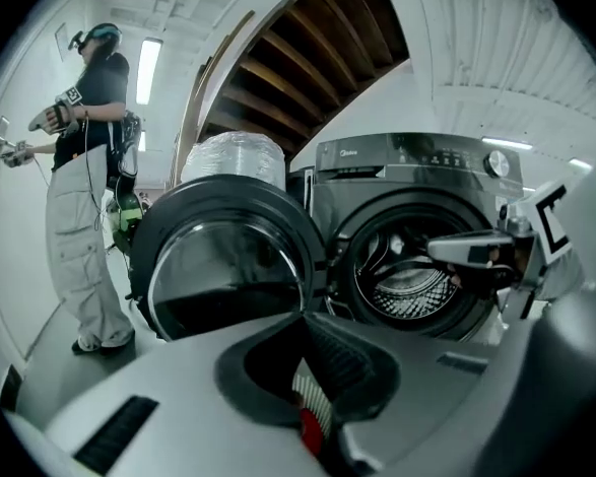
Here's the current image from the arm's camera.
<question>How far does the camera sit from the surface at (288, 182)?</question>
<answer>143.8 centimetres, roughly.</answer>
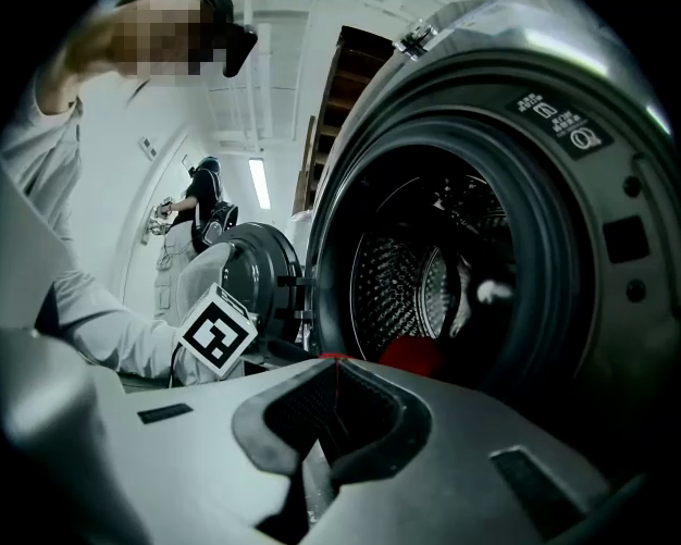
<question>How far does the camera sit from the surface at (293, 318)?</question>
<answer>36.5 centimetres, roughly.</answer>
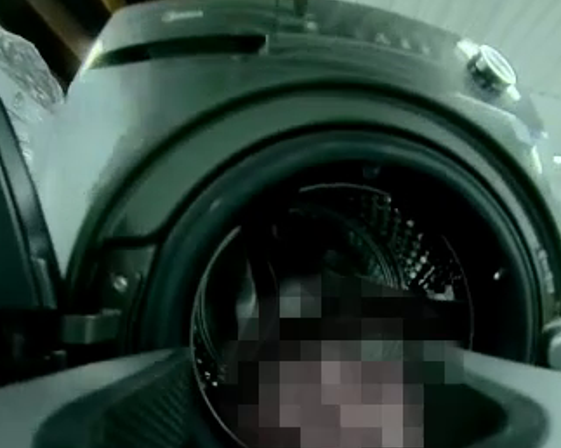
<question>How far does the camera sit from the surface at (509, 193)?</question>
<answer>21.6 centimetres, roughly.</answer>
